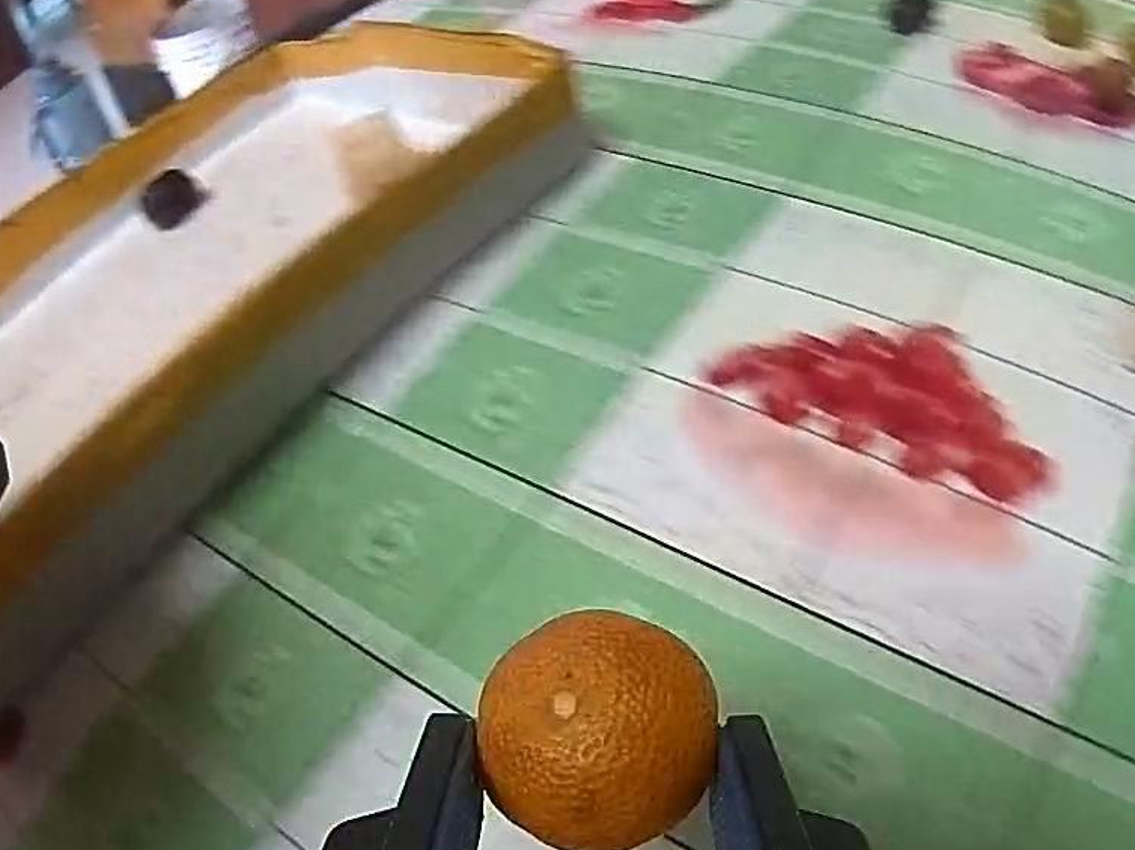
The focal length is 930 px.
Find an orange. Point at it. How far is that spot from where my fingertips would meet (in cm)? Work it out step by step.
Where the fingertips would meet: at (592, 756), depth ≈ 12.9 cm
Orange: at (595, 722), depth ≈ 10.6 cm
Forward = object depth - fingertip depth = 10.6 - 12.9 = -2.3 cm
Right of the fingertips ≈ 0.0 cm
Down from the fingertips ≈ -1.1 cm
Straight-line distance = √(forward² + right² + down²) = √((-2.3)² + 0.0² + (-1.1)²) = 2.5 cm
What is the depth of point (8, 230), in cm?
31.6
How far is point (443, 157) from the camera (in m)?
0.258
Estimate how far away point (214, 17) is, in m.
1.692
